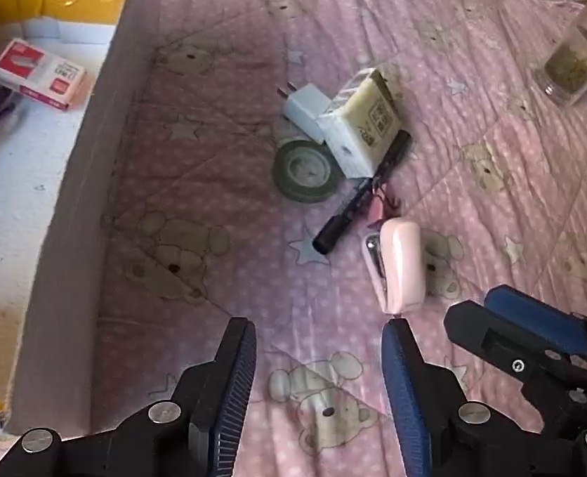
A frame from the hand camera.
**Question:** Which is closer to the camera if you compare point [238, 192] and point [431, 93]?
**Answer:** Point [238, 192] is closer.

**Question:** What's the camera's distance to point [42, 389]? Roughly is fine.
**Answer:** Approximately 128 millimeters.

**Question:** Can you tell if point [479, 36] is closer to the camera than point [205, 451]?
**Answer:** No.

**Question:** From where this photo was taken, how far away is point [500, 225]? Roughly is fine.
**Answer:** The camera is 336 millimeters from point [500, 225].

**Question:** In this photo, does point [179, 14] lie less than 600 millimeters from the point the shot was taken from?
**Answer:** Yes.

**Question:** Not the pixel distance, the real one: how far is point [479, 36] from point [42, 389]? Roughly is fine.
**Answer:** Close to 560 millimeters.

